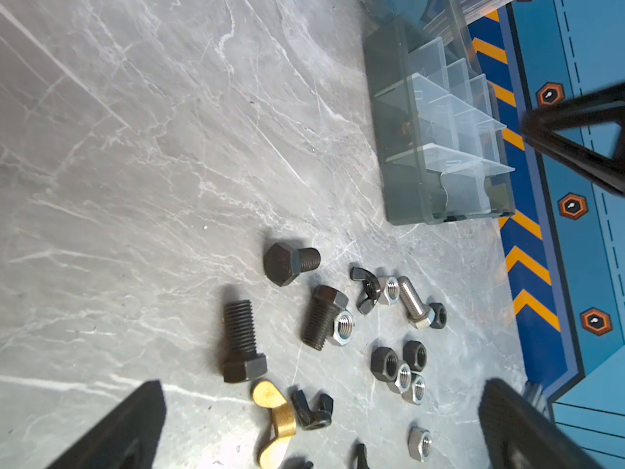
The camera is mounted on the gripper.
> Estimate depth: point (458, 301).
The distance between the lens and point (458, 301) is 0.437 meters.
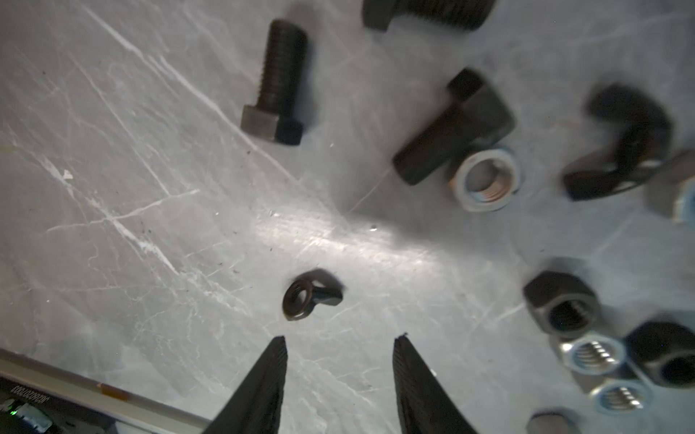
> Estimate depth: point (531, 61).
The distance between the lens and point (531, 61) is 0.089 meters.
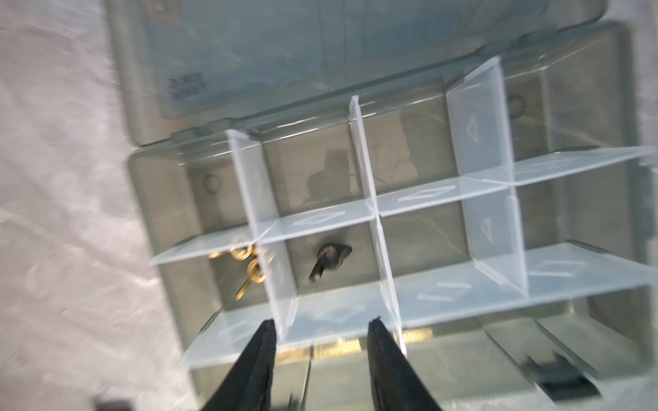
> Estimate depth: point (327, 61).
The distance between the lens and point (327, 61) is 0.177 meters.
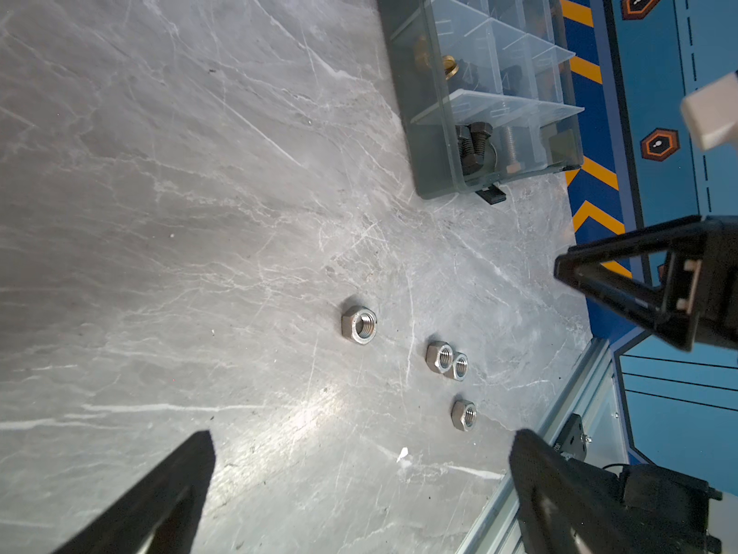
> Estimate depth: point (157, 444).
The distance between the lens and point (157, 444) is 0.151 meters.
